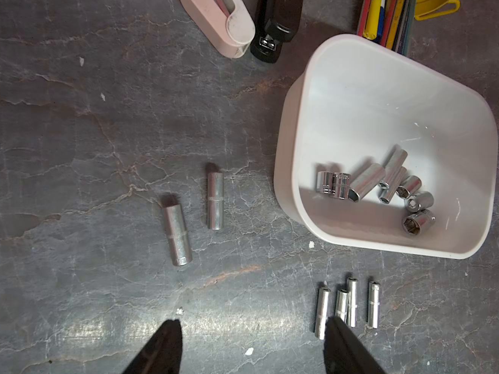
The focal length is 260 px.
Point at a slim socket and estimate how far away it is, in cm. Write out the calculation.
Location: (215, 177)
Edge pixels: (215, 172), (215, 229)
Apparent size = 229 - 172 = 57 px
Physical size ≈ 4.8 cm
Distance = focal length * physical size / apparent size = 260 * 4.8 / 57 = 21.9 cm
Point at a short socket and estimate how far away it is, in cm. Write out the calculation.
Location: (419, 220)
Edge pixels: (404, 230), (432, 214)
Apparent size = sqrt((432 - 404)^2 + (230 - 214)^2) = 32 px
Physical size ≈ 3.7 cm
Distance = focal length * physical size / apparent size = 260 * 3.7 / 32 = 30.1 cm
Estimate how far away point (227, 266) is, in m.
0.24
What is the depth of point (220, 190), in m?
0.23
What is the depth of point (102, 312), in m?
0.21
